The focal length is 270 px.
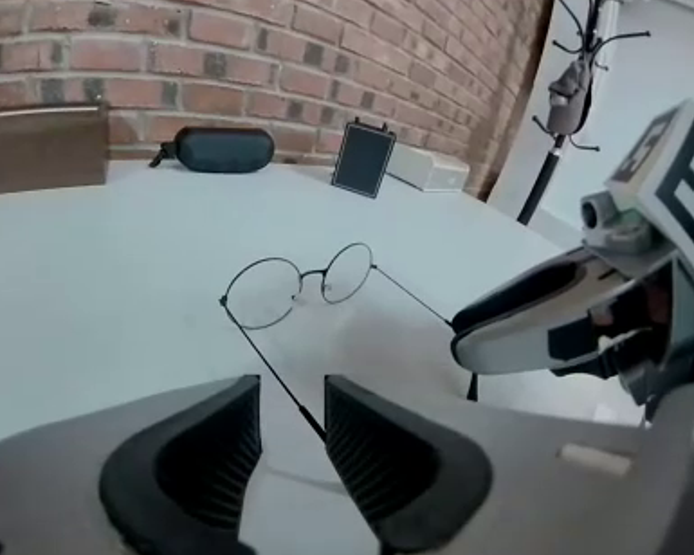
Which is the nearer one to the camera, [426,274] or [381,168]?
[426,274]

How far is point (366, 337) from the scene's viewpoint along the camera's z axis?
0.705 feet

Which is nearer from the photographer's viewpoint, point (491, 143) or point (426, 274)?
point (426, 274)

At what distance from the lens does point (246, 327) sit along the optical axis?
182 millimetres

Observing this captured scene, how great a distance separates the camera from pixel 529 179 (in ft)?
3.729

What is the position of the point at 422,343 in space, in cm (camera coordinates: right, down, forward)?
(6.4, 5.6, 23.1)

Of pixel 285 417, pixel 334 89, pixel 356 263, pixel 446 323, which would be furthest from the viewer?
pixel 334 89

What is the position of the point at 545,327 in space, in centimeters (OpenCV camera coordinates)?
(10.0, 2.6, 12.7)

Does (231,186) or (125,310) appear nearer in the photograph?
(125,310)

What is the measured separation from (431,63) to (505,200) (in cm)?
83.3

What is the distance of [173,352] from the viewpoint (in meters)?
0.145

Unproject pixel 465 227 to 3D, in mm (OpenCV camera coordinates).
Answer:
(236, -93, 524)

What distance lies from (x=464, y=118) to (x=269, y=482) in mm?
1131

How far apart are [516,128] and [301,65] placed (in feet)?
4.452

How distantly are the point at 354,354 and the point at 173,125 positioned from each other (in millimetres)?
454

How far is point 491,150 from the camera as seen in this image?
3.906 feet

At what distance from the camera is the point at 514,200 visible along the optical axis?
1.207 meters

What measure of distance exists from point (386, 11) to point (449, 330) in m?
0.672

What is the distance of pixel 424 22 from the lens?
532 millimetres

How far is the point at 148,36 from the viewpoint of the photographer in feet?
0.794

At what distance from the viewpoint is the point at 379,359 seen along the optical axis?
0.663 feet

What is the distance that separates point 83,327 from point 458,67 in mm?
1059

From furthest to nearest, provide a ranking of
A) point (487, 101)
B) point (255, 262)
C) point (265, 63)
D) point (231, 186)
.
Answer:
point (487, 101)
point (265, 63)
point (231, 186)
point (255, 262)
